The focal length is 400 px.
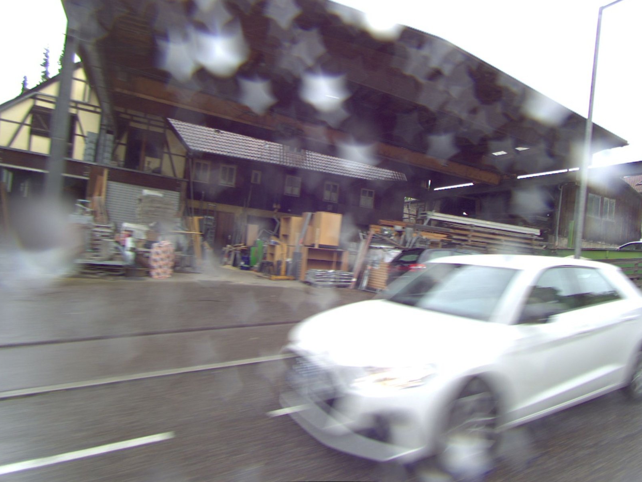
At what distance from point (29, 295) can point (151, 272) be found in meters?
4.02

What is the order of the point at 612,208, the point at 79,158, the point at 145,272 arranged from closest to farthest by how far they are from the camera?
the point at 145,272, the point at 79,158, the point at 612,208

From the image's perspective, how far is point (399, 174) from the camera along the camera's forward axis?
27748 mm

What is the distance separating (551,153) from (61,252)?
22.4m

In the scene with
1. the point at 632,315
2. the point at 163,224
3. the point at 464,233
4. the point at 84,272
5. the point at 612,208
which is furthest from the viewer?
the point at 612,208

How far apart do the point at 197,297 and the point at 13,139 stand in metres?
16.6

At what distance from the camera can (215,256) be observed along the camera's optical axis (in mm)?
21270

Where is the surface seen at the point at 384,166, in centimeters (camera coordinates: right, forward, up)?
(453, 2785, 505)

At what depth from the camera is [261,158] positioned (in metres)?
24.8

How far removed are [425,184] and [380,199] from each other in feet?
17.5

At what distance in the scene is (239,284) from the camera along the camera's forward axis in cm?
1018

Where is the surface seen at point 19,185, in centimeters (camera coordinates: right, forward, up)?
(-1724, 2313, 305)

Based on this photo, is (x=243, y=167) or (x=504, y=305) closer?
(x=504, y=305)

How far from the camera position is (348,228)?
2769cm

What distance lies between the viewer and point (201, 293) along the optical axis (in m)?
8.30

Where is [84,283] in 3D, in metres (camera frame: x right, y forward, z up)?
(-5.06, 8.58, -0.87)

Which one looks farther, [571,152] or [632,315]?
[571,152]

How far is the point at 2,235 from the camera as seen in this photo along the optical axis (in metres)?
18.6

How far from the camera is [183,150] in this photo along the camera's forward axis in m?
21.7

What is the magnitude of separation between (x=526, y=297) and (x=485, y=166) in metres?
21.9

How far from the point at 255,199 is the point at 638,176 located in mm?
46429

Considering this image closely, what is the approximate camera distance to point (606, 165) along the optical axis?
1802 centimetres

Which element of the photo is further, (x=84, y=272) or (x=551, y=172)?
(x=551, y=172)
